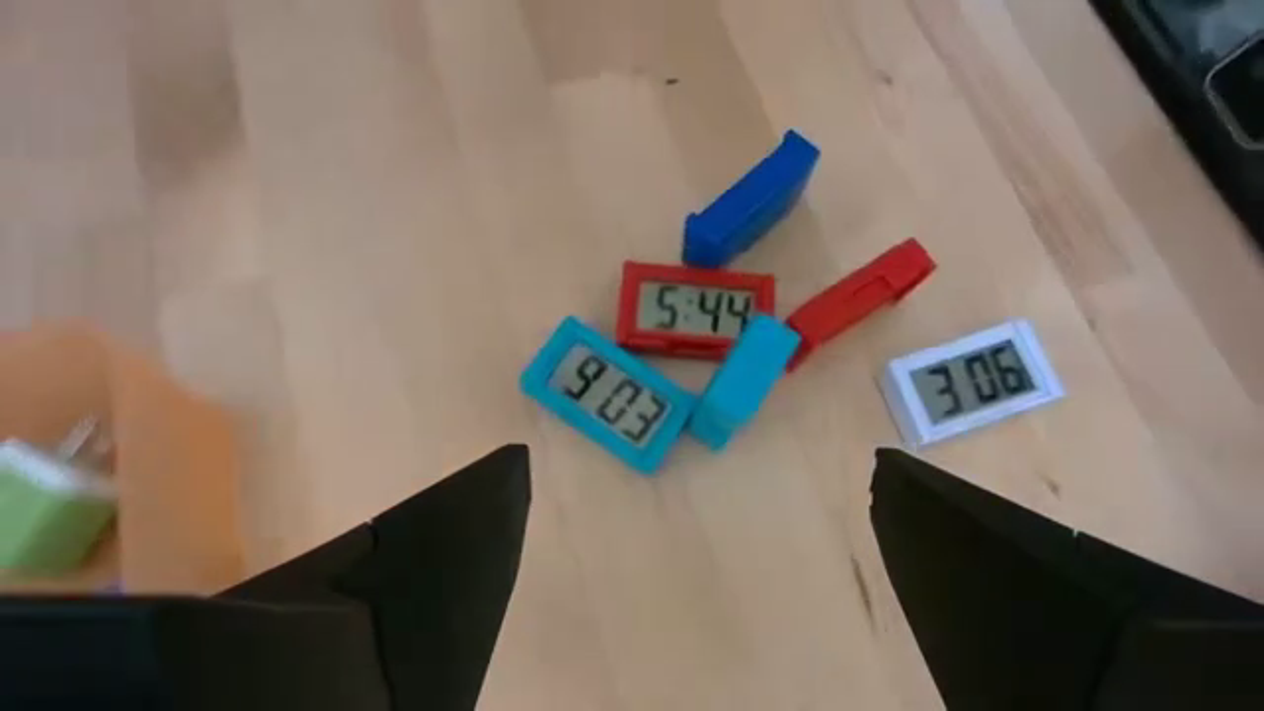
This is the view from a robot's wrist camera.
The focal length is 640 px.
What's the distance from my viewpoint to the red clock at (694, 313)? 257 millimetres
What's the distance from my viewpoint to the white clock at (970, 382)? 253 millimetres
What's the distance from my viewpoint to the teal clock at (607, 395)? 246 millimetres
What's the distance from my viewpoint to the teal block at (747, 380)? 204 millimetres
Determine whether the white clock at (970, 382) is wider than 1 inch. Yes
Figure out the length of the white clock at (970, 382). 64 millimetres
